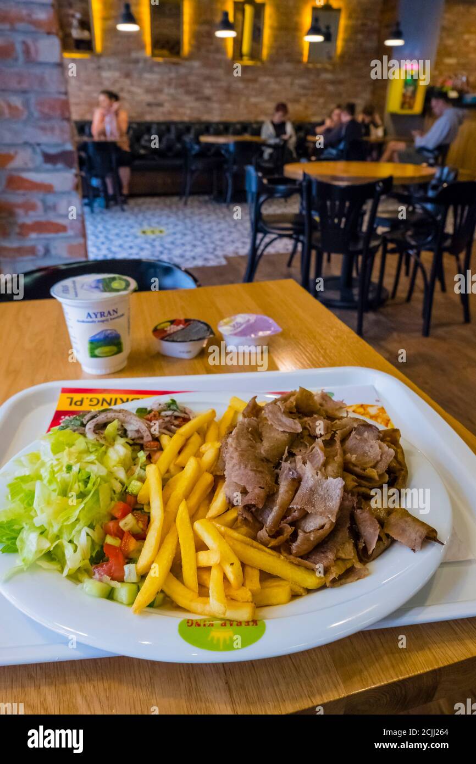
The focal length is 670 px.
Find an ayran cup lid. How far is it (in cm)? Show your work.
Pixel: (93, 287)
Endpoints: (50, 290), (136, 283)
Size in the image = √((136 - 50)² + (290 - 283)²) = 86 px
Physical size ≈ 7.4 cm
Distance = focal length × physical size / size in the image = 670 × 7.4 / 86 = 57.7 cm
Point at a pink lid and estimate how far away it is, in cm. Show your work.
Pixel: (248, 325)
Endpoints: (219, 325), (280, 327)
Size in the image = √((280 - 219)² + (327 - 325)²) = 61 px
Physical size ≈ 6.1 cm
Distance = focal length × physical size / size in the image = 670 × 6.1 / 61 = 67.0 cm
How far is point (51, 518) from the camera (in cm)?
39.0
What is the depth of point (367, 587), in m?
0.374
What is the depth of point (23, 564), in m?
0.381
